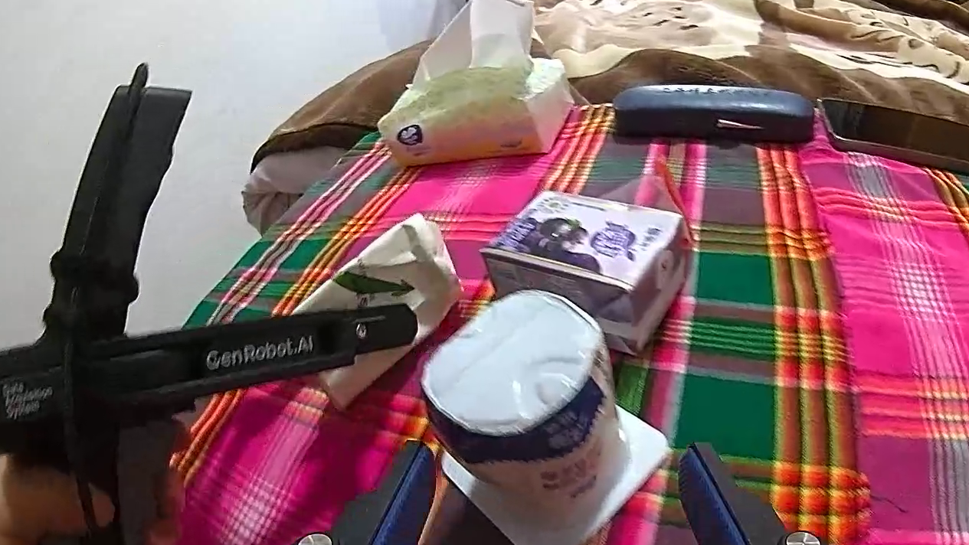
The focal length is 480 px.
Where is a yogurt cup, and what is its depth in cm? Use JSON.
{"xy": [522, 393], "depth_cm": 11.2}
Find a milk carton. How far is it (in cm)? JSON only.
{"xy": [594, 262], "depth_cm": 17.2}
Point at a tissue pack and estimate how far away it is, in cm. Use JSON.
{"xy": [480, 117], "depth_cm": 30.9}
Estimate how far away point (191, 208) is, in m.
0.975
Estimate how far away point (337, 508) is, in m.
0.164
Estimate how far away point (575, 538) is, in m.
0.140
